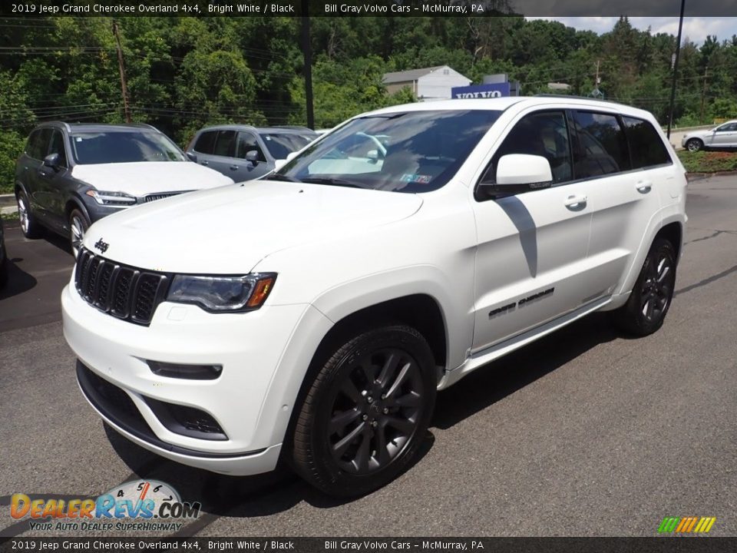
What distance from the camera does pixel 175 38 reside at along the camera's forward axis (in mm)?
44375

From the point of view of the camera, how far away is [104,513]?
277cm

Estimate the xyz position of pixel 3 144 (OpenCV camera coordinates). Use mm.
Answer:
(-17299, -6276, 28625)

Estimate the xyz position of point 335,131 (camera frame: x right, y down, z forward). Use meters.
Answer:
(-0.24, -1.04, 4.35)

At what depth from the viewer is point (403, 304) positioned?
285 centimetres

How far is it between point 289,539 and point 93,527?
89 cm

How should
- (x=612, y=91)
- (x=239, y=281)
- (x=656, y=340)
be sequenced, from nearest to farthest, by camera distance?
(x=239, y=281) < (x=656, y=340) < (x=612, y=91)

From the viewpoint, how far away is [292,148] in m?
11.0

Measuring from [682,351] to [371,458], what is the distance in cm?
305

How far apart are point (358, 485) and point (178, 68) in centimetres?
4637

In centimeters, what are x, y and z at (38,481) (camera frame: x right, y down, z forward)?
(-164, 101, 300)

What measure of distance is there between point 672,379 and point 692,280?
3.22m

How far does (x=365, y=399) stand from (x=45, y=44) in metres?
40.0

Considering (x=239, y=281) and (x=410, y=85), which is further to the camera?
(x=410, y=85)

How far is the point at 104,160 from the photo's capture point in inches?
307

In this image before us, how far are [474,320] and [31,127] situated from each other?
3500 cm

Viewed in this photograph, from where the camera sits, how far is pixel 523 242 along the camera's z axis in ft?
11.1

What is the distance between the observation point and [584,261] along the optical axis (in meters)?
3.95

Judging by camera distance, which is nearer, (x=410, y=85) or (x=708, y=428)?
(x=708, y=428)

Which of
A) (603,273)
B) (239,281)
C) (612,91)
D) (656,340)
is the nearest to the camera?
(239,281)

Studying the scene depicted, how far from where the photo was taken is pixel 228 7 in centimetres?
4416

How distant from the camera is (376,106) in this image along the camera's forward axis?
5075 centimetres

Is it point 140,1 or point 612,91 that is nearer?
point 140,1
